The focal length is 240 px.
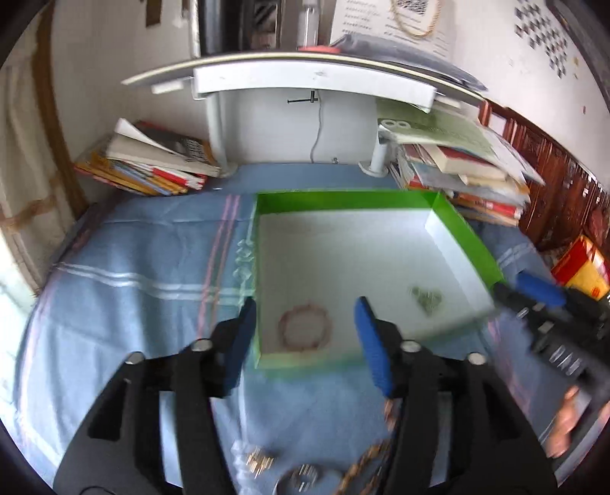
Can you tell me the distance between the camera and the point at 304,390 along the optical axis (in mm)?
186

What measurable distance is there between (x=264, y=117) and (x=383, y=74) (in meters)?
0.345

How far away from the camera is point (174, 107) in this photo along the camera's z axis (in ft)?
1.308

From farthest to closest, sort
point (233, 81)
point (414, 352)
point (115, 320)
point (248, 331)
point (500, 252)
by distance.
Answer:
point (500, 252) → point (115, 320) → point (233, 81) → point (248, 331) → point (414, 352)

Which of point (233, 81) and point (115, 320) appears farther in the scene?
point (115, 320)

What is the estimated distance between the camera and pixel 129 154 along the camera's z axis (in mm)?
280

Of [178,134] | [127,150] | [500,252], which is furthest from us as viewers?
[178,134]

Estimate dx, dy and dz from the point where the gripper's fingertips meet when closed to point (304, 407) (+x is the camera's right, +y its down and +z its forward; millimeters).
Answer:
(0, 116, 43)

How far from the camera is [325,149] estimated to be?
529mm

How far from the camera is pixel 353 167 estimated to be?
20.61 inches

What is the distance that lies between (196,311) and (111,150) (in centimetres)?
28.9

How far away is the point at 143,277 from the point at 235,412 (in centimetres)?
20.8

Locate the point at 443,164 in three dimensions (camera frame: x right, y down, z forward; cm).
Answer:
(20.4, -11.4, 28.8)

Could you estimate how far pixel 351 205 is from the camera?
31.1 centimetres

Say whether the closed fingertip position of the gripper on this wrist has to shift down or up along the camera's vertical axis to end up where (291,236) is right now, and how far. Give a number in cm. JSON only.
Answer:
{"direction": "up", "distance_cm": 4.2}

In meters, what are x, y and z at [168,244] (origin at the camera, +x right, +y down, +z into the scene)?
(-0.201, 0.004, 0.306)

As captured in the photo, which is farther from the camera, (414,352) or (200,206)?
(200,206)

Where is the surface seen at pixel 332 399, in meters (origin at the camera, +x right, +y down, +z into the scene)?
(0.026, 0.146, 0.180)

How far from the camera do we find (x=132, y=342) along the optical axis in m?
0.193

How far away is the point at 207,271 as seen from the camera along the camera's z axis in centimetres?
27.9

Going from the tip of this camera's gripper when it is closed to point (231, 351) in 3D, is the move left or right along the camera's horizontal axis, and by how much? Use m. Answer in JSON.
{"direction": "left", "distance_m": 0.025}

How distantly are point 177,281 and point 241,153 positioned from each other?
358mm

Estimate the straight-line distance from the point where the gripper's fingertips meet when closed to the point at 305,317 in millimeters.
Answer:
119

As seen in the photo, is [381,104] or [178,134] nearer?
[381,104]

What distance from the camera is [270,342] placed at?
0.216 metres

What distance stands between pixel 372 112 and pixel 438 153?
0.240 metres

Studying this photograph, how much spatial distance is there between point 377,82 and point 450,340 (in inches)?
11.40
